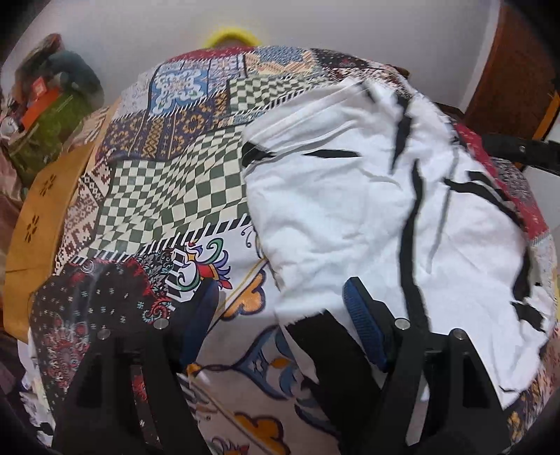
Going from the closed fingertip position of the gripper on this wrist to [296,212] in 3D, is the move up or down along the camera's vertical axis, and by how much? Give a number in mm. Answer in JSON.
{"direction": "up", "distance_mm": 43}

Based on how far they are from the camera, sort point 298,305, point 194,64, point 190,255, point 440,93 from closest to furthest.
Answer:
1. point 298,305
2. point 190,255
3. point 194,64
4. point 440,93

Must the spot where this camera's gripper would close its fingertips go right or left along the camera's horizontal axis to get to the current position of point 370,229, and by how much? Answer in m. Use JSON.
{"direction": "right", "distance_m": 0.052}

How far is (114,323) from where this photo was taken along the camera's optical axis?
129 millimetres

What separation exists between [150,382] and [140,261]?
0.498 feet

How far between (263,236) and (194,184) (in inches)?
5.19

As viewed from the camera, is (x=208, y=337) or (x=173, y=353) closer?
(x=173, y=353)

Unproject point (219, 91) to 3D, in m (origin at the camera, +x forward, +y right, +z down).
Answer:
(0.329, -0.114, -0.249)

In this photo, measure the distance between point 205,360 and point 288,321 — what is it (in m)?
0.065

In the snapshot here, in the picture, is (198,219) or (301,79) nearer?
(198,219)

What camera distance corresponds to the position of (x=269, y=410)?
3.59 inches

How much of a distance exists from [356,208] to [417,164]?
0.060m

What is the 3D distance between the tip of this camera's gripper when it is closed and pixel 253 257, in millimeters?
26

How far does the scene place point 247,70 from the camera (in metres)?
0.392

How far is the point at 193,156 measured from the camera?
252 mm

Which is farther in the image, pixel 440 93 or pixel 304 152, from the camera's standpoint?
pixel 440 93

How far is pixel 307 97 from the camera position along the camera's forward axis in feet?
0.418

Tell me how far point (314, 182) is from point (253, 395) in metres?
0.136

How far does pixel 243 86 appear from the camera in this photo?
323 millimetres

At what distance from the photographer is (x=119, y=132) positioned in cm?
30.0

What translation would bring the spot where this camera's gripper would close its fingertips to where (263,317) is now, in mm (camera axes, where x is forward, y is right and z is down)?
(-3, -11, 23)

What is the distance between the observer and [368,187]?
4.78 inches

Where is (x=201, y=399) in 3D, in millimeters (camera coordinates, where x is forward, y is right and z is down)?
(101, -53, 115)

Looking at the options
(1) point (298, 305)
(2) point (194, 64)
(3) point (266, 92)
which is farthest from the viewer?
(2) point (194, 64)

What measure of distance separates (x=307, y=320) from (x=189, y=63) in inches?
22.24

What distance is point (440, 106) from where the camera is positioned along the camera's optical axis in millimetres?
1387

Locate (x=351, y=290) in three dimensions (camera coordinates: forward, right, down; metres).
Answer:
(0.102, 0.036, 0.032)
